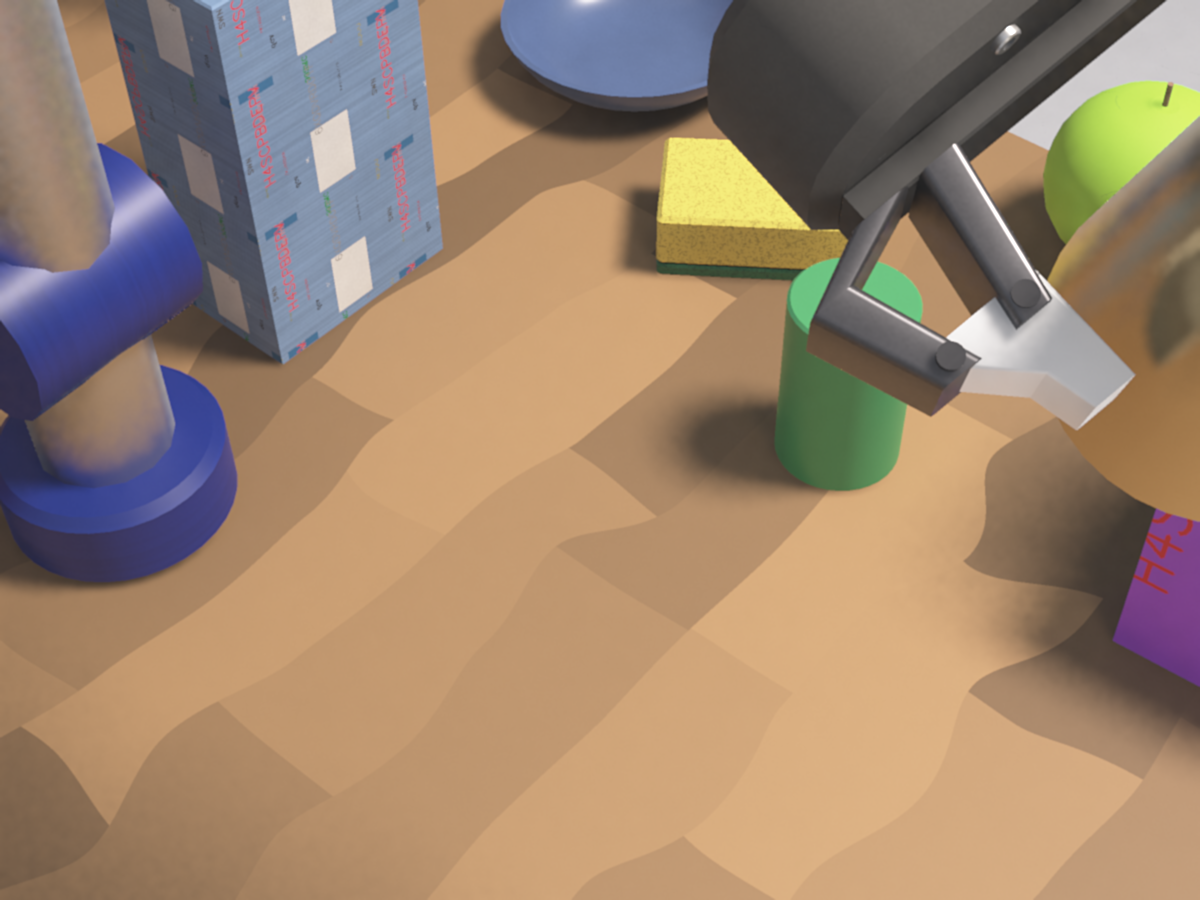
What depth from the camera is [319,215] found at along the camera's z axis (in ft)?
2.28

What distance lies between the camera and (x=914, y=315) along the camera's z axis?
2.059ft

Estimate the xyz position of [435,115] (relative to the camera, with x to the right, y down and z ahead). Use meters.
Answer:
(-0.076, -0.155, 0.833)

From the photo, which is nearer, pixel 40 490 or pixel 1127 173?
pixel 40 490

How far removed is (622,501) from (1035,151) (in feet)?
0.91

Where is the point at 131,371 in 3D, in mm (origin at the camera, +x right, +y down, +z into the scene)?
(-158, -26, 607)

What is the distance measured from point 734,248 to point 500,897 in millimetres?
299

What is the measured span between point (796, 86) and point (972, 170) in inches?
1.21

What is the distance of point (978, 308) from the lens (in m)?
0.29

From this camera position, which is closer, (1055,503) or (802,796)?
(802,796)

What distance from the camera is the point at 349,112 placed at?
67.9cm

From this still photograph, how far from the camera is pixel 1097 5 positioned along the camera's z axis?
0.28 meters

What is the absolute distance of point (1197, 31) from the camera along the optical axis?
2439 millimetres

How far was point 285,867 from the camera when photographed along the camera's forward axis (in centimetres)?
57.0

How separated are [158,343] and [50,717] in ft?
0.60

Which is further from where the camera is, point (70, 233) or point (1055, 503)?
point (1055, 503)

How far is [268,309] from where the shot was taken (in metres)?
0.70
